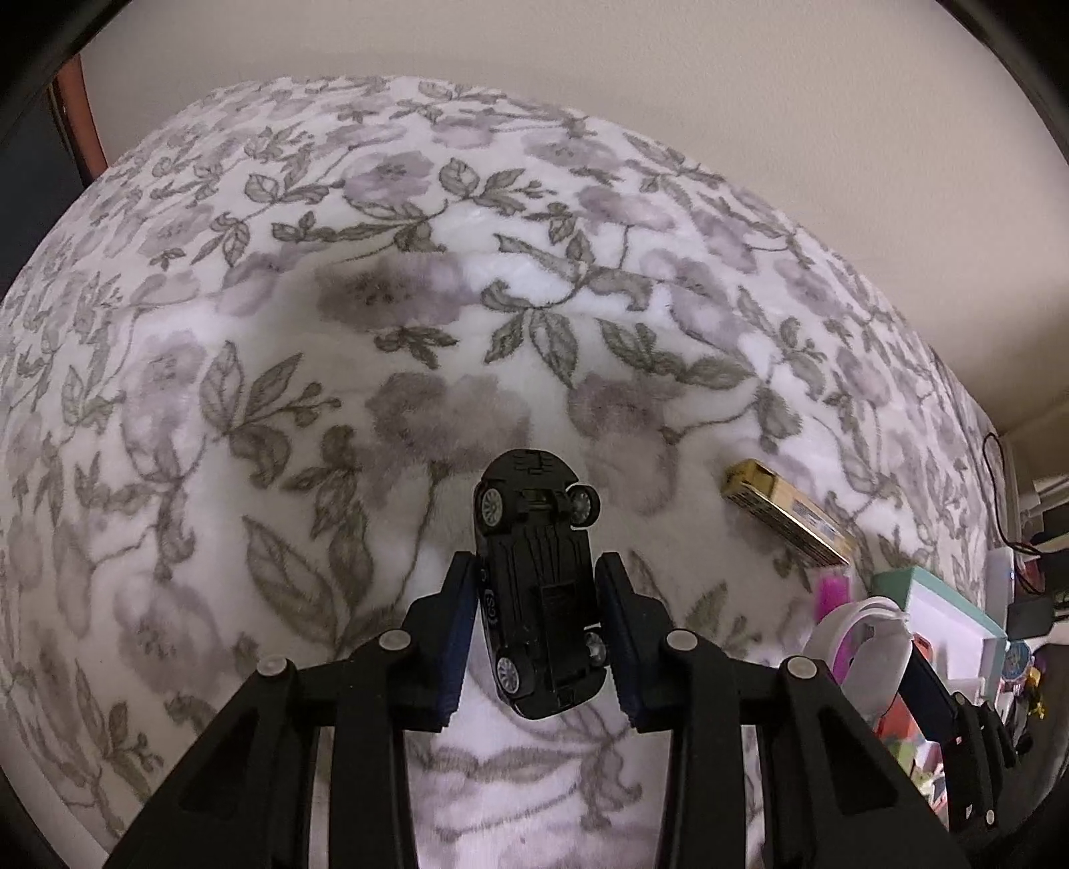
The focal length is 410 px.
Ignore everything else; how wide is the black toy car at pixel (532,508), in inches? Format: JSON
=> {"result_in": 1.2}
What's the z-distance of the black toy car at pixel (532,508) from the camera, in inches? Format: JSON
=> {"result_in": 4.2}
